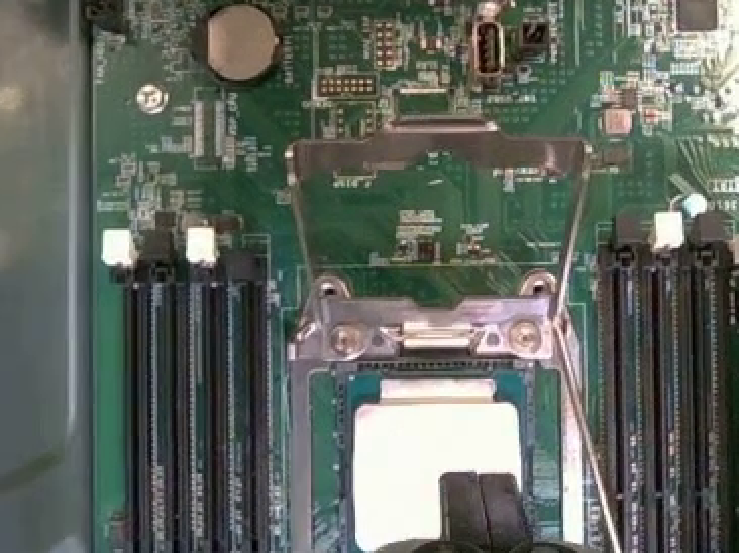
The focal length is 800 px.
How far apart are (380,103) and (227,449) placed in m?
0.100

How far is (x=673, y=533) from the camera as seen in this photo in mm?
205

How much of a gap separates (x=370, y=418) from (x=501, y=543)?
0.292 feet

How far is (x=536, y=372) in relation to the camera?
0.206 m

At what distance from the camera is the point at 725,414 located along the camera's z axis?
7.94 inches

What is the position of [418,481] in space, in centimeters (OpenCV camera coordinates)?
(1.3, 5.2, 20.4)

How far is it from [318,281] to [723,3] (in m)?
0.133

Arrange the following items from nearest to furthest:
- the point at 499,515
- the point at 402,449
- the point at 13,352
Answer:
the point at 499,515 → the point at 13,352 → the point at 402,449

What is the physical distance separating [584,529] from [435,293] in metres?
0.073

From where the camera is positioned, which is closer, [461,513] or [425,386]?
[461,513]

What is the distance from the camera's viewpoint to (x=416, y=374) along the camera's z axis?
0.672ft

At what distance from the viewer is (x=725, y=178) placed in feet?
0.678

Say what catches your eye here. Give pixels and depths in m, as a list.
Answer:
- green motherboard [380, 21]: 0.212 m
- open socket [425, 340]: 0.205 m

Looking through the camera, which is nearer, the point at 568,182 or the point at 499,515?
the point at 499,515

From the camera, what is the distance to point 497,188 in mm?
210

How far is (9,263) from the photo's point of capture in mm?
179

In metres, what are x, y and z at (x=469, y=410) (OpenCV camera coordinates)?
(0.026, 0.034, 0.203)

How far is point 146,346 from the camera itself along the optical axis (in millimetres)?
212
